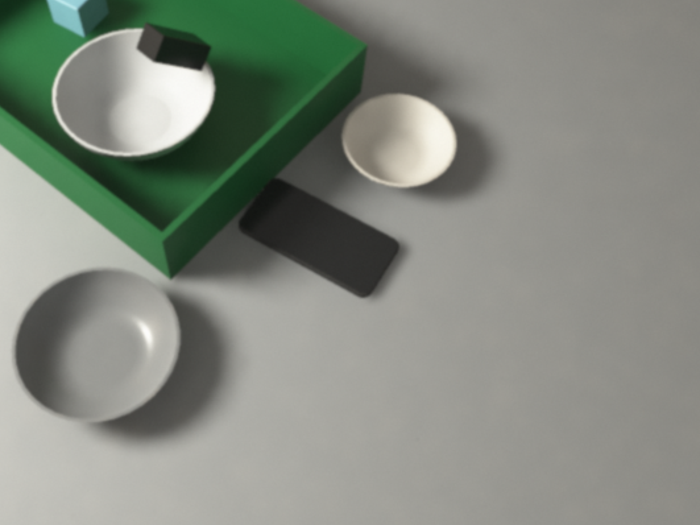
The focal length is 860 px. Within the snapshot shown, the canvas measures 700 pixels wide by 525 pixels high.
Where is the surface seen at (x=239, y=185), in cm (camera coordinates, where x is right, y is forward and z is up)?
(-10.6, 81.5, 7.4)

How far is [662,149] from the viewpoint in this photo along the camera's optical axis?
93.3 centimetres

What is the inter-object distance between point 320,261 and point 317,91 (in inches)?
6.57

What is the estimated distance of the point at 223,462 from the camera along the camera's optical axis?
2.420 ft

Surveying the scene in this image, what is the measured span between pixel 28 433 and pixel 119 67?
15.56 inches

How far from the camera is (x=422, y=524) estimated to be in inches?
28.69

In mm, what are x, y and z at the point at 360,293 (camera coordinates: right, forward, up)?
(10, 816, -29)

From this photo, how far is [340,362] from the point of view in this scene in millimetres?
790

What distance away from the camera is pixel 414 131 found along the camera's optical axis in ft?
2.993

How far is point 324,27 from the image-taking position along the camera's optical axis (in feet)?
2.904

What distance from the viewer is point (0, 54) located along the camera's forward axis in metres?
0.923

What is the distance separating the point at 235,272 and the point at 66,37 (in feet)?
1.162

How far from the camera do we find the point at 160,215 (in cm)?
84.4

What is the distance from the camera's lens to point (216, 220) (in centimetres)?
82.2

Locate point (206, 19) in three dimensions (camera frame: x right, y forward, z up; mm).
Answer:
(-164, 970, 278)
